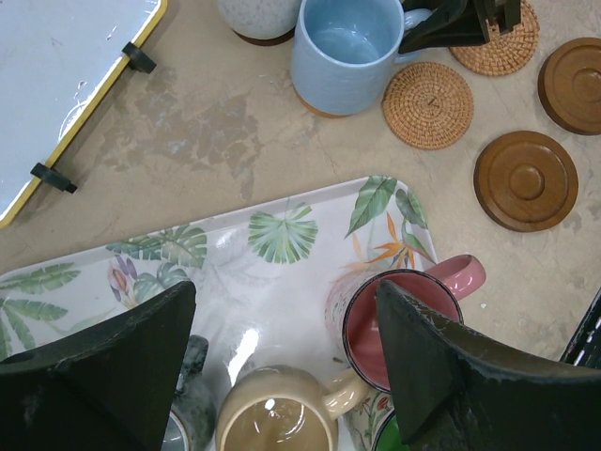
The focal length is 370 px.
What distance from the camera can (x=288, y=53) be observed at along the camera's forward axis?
15.80 inches

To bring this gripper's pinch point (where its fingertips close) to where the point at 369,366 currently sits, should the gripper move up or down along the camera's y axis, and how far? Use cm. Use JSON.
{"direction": "down", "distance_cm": 7.5}

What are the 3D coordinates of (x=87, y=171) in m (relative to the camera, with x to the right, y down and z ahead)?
(-0.229, -0.060, 0.381)

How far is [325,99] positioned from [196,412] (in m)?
0.301

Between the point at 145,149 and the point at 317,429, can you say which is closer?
the point at 317,429

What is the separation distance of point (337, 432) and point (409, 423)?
21.2 centimetres

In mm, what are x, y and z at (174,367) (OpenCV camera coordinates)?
(-44, 47, 122)

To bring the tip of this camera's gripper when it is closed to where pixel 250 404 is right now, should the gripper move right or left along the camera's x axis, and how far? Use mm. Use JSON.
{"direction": "left", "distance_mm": 33}

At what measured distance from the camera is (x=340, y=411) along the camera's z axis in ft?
0.930

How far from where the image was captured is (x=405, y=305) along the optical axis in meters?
0.113

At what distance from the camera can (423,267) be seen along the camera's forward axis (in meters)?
0.377

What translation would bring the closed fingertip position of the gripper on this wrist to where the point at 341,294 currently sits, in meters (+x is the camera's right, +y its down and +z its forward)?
(0.038, 0.029, 0.151)

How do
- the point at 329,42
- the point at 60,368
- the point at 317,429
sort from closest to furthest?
the point at 60,368 → the point at 317,429 → the point at 329,42

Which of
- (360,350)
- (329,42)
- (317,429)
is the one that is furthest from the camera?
(329,42)

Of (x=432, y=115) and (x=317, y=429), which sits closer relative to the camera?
(x=317, y=429)

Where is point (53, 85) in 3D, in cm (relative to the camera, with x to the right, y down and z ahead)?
(-23.9, -13.6, 34.3)

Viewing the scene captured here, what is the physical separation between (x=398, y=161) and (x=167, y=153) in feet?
0.809

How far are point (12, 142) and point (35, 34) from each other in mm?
100

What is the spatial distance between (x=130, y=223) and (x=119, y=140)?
0.294 ft

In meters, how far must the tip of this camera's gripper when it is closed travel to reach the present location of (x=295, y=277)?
0.224

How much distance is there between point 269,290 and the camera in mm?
368

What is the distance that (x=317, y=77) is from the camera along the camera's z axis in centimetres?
33.2

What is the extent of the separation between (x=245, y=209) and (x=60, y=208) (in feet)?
0.640

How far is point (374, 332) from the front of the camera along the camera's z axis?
36.1 cm

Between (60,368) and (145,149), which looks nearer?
(60,368)

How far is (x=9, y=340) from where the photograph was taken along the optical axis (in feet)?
1.170

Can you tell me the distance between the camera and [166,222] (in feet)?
1.242
